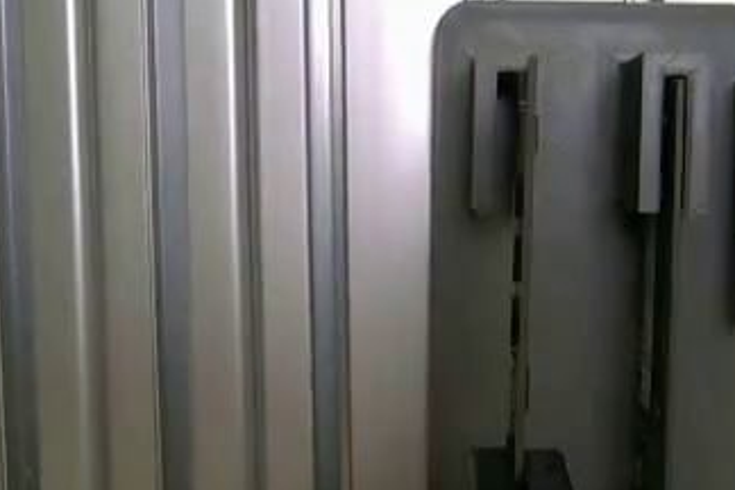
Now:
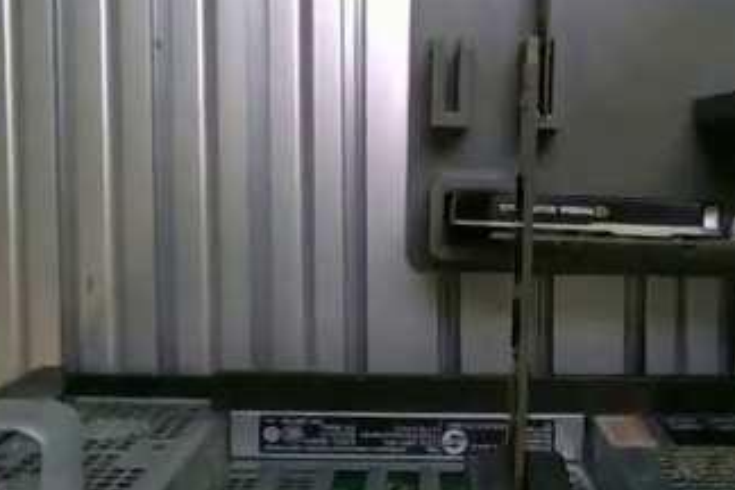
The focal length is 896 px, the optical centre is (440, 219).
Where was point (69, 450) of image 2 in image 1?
out of view
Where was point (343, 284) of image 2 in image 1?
out of view
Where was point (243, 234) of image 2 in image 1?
out of view
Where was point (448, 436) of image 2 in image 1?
out of view
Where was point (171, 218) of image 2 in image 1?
out of view
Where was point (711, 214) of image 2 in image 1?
out of view
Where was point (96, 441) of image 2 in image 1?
out of view
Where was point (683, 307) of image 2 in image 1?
out of view
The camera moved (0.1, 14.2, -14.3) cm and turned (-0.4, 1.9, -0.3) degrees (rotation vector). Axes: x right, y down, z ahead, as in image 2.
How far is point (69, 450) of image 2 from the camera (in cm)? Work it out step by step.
In image 1: out of view, so can't triangulate
Depth by eye ~ 24.2 cm
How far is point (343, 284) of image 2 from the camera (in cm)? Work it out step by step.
In image 1: out of view, so can't triangulate
Depth by eye ~ 37.3 cm
